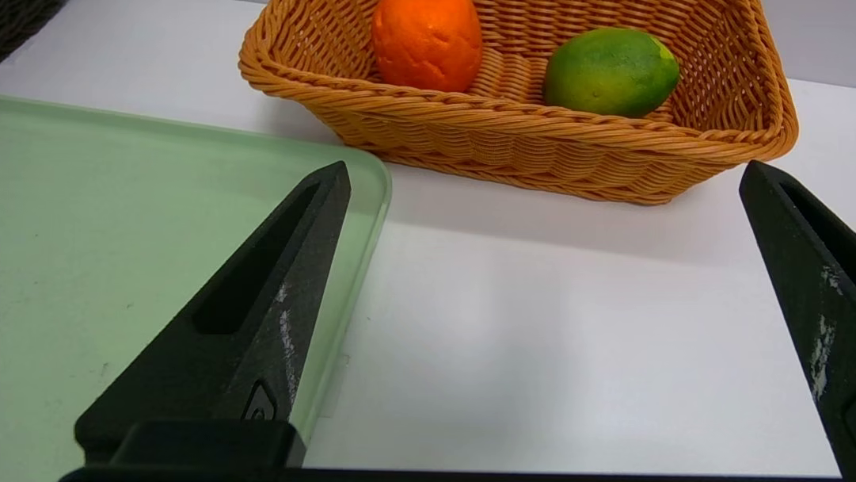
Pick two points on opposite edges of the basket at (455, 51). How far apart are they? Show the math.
True size ≈ 29.4 cm
Edges: (256, 21), (791, 102)
Apparent size = √((791 - 256)² + (102 - 21)²) = 541 px
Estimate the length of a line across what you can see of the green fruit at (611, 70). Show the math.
True size ≈ 8.2 cm
Edges: (548, 64), (678, 78)
Apparent size = √((678 - 548)² + (78 - 64)²) = 131 px
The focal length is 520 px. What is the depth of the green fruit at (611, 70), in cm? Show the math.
Depth = focal length × true size / apparent size = 520 × 8.2 / 131 = 32.5 cm
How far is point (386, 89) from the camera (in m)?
0.259
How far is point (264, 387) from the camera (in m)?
0.078
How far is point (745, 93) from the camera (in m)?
0.307
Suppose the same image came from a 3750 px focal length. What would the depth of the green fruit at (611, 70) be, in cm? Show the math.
Depth = focal length × true size / apparent size = 3750 × 8.2 / 131 = 234.7 cm
